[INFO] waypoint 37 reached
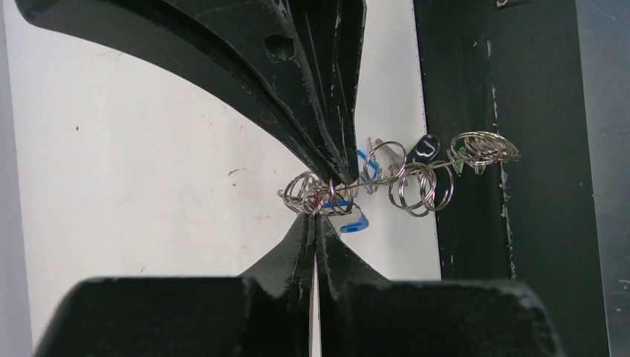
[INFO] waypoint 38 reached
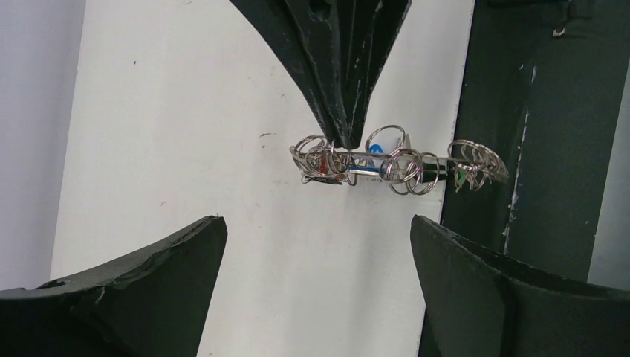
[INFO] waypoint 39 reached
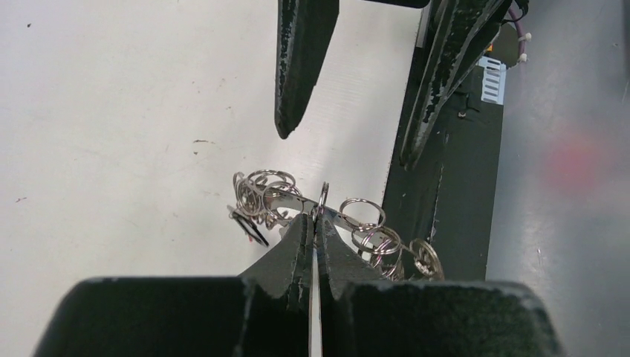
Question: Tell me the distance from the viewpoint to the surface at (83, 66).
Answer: 41.8 cm

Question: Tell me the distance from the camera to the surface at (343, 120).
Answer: 40.6 cm

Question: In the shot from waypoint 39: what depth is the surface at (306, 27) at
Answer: 11.7 cm

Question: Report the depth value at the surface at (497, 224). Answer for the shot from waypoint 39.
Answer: 37.2 cm

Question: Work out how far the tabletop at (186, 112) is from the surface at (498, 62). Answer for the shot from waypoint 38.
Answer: 41.6 cm

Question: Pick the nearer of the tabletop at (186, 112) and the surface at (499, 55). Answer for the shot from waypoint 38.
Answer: the surface at (499, 55)

